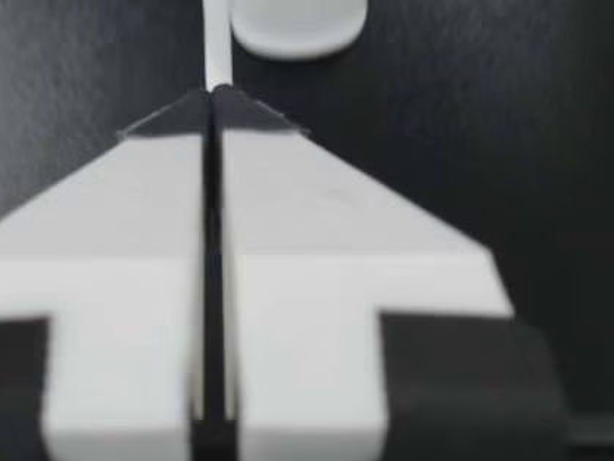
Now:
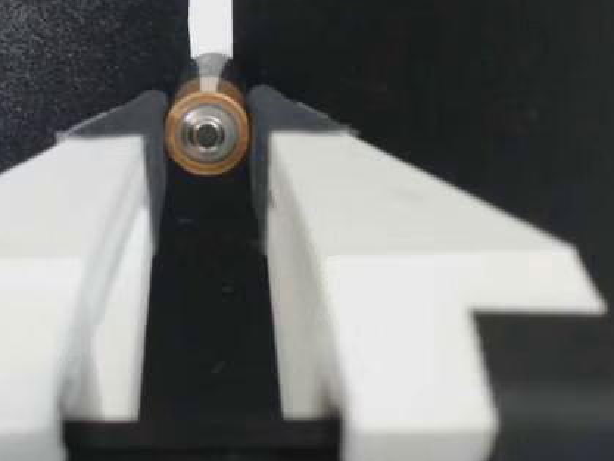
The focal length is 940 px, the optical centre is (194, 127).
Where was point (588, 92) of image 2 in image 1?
[455, 172]
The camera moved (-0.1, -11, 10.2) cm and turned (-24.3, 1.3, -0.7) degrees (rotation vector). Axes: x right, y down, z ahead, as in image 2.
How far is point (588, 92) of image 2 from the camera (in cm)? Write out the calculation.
Same point in image 1: (455, 172)
Lens distortion: small
Corrected for the turn = (455, 172) rotated by (24.3, -1.3, 0.7) degrees = (452, -240)
Disparity in y = -240 - 92 = -332 px
Pixels from centre = -240 - 127 = -367 px
Depth = (focal length * move down - pixels from centre * move ahead) / disparity = (940 * (-11) - (-367) * 10.2) / (-332) = (-10340 - (-3743.4)) / (-332) = -6596.6 / (-332) = 19.9 cm
